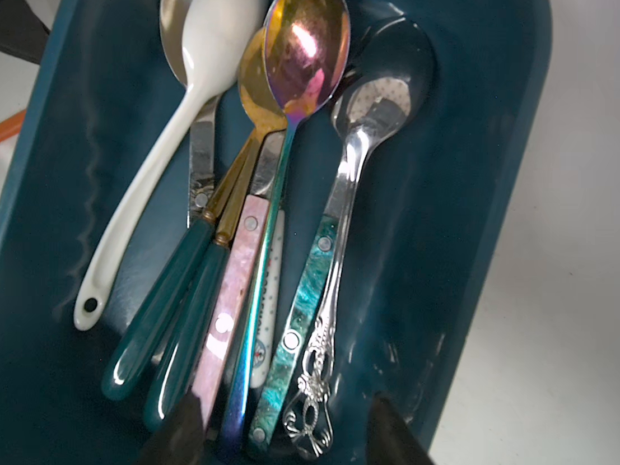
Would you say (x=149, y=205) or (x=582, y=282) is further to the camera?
(x=582, y=282)

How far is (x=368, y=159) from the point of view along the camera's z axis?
7.58 inches

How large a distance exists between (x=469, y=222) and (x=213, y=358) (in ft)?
0.41

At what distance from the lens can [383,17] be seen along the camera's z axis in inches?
7.14

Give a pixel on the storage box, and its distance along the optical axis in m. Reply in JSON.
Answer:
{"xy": [508, 40], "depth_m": 0.143}

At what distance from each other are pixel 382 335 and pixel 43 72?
0.17m

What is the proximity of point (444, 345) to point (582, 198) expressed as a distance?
125 mm

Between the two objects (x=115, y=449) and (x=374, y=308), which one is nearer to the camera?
(x=115, y=449)

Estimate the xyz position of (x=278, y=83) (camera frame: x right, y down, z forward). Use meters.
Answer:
(-0.015, -0.064, 0.167)

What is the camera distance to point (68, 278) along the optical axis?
16.4cm

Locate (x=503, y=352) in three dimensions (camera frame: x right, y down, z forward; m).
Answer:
(0.098, 0.056, 0.211)

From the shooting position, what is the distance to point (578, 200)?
0.21 m

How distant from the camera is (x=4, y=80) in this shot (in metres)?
0.17

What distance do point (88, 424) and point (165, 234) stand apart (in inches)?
3.30

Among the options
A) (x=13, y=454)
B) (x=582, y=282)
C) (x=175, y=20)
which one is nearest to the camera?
(x=13, y=454)

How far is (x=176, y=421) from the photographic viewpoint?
0.08 meters

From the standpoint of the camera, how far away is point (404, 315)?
0.18m

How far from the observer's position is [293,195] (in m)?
0.19
